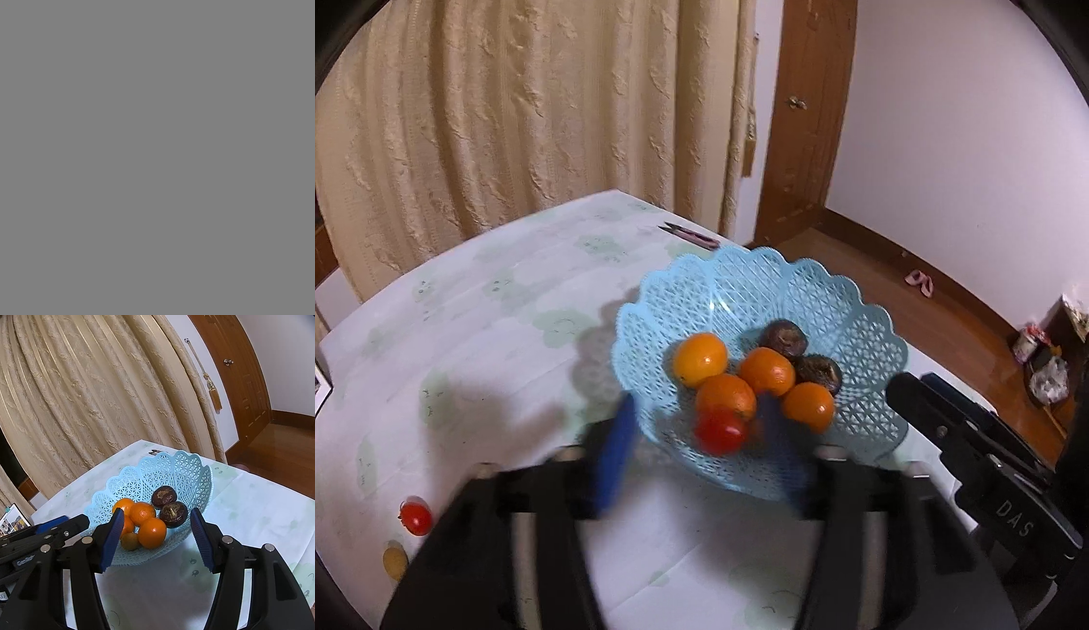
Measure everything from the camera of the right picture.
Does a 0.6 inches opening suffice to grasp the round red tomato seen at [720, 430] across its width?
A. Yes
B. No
B. No

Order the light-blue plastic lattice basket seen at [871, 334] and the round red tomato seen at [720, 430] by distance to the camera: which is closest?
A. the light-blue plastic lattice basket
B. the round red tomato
B. the round red tomato

